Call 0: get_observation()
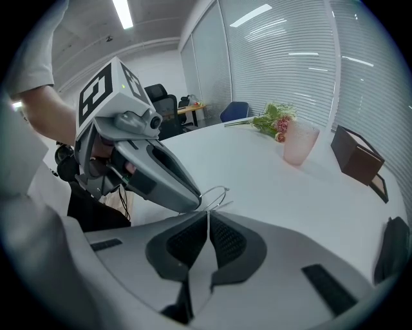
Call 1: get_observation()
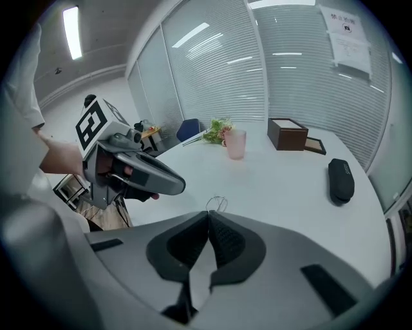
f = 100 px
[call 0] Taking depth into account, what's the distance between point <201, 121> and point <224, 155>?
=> They're about 2429 mm apart.
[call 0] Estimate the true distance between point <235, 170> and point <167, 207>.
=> Around 169 mm, point to point.
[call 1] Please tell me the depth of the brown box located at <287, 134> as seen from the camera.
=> Looks like 308 mm.
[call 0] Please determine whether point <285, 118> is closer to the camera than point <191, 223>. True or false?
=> false
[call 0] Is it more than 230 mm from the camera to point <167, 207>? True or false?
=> false
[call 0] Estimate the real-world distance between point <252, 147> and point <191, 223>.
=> About 285 mm.
